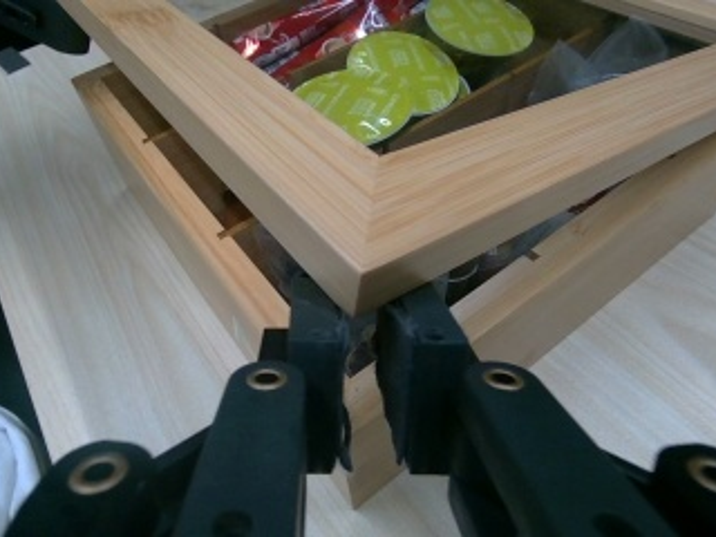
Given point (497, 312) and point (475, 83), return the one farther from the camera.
point (475, 83)
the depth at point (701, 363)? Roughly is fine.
approx. 8 inches
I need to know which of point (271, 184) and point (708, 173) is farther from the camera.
point (708, 173)
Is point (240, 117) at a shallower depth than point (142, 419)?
yep
